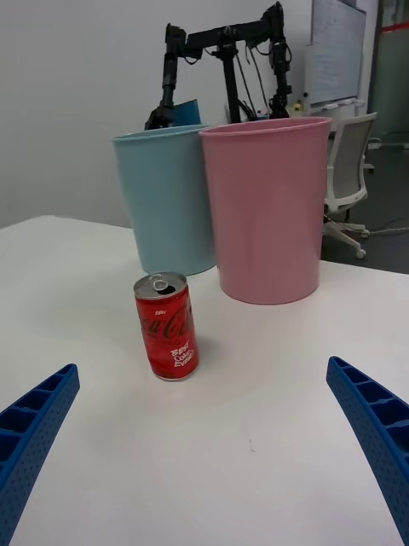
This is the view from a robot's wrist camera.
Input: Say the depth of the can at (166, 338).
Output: approximately 32.2 cm
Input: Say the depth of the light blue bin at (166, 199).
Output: approximately 49.8 cm
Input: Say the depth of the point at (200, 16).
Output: approximately 214.6 cm
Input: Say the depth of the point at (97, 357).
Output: approximately 39.8 cm
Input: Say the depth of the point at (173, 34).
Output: approximately 92.3 cm
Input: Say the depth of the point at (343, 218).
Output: approximately 300.1 cm
